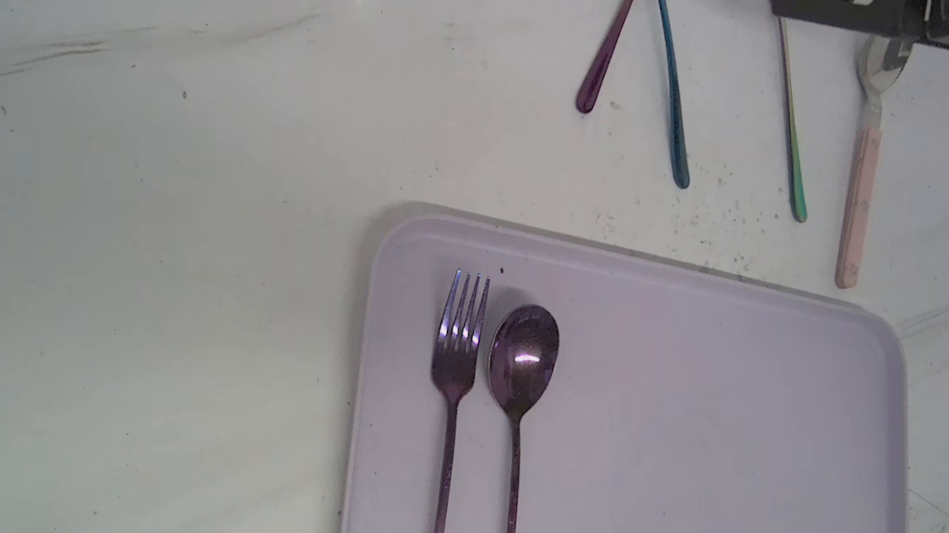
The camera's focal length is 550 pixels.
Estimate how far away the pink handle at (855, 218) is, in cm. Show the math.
Actual span ≈ 12.1 cm
Edges: (844, 288), (870, 127)
Span in the image = √((870 - 844)² + (288 - 127)²) = 163 px
Distance from the camera = focal length × actual span / span in the image = 550 × 12.1 / 163 = 40.8 cm
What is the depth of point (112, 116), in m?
0.248
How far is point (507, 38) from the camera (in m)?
0.318
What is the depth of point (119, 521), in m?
0.236
